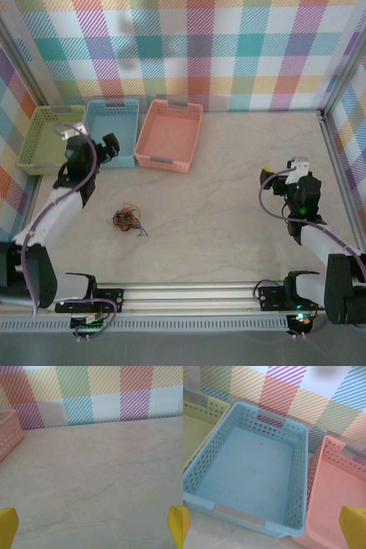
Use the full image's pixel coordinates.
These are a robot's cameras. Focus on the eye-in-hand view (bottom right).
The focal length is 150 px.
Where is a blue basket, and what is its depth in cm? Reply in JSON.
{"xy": [246, 476], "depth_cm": 35.7}
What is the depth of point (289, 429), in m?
0.426
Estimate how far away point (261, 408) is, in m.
0.411
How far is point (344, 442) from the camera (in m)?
0.415
